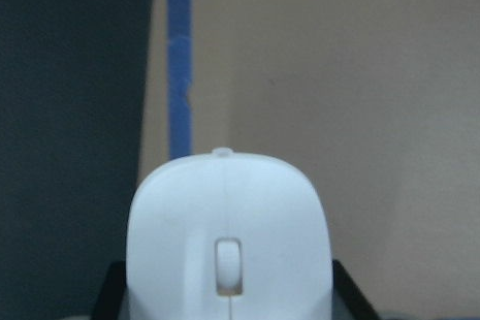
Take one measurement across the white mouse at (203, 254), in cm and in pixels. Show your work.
True span ≈ 5.8 cm
Edge pixels: (127, 254), (329, 254)
Span in the image = 329 - 127 = 202 px
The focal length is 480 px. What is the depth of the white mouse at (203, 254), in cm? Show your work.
Distance from the camera = focal length * true span / span in the image = 480 * 5.8 / 202 = 13.8 cm
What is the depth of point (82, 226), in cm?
21.0
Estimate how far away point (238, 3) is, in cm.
19.2
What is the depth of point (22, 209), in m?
0.206
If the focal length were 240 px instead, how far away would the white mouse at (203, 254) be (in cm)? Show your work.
Distance from the camera = focal length * true span / span in the image = 240 * 5.8 / 202 = 6.9 cm
